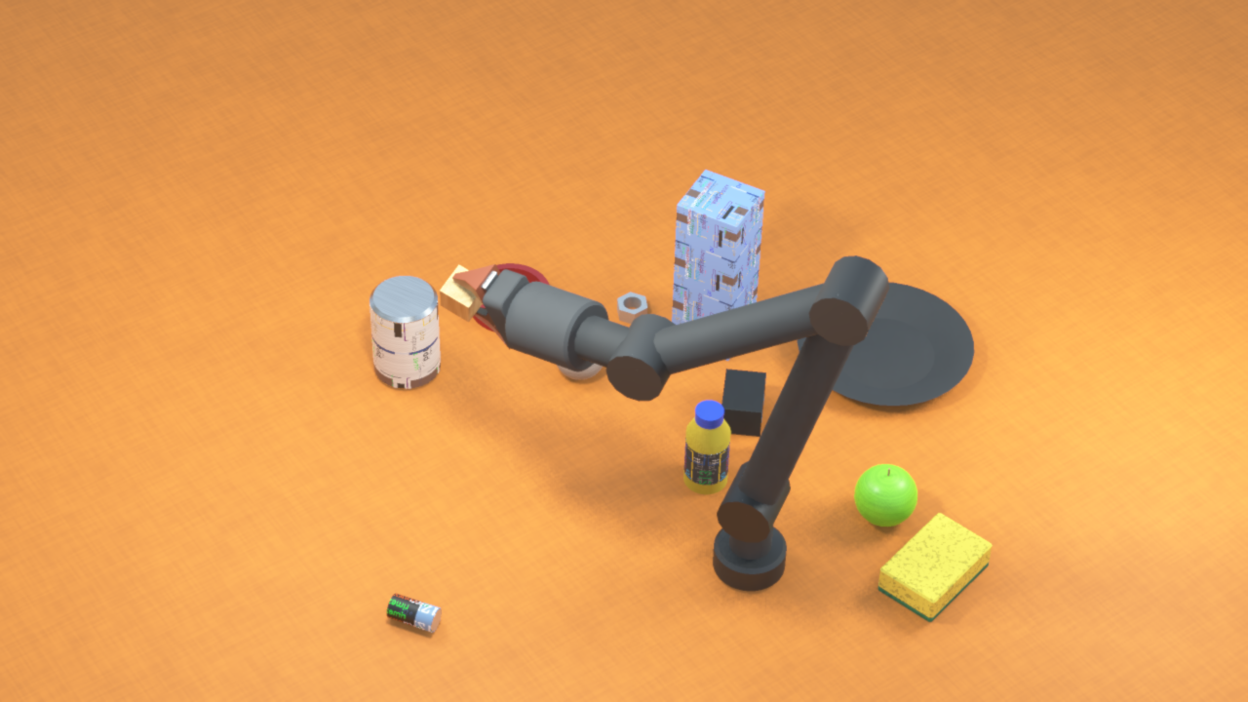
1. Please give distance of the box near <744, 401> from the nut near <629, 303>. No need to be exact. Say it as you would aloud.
Twenty-two centimetres
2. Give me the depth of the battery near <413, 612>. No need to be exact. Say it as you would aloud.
Two hundred seventy-one centimetres
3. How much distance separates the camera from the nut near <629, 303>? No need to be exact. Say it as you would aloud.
Three hundred six centimetres
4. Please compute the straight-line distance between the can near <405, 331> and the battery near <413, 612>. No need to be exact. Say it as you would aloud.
Thirty-four centimetres
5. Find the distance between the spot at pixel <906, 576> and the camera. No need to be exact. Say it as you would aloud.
Two hundred seventy-four centimetres
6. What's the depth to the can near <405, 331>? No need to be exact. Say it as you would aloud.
Two hundred ninety centimetres
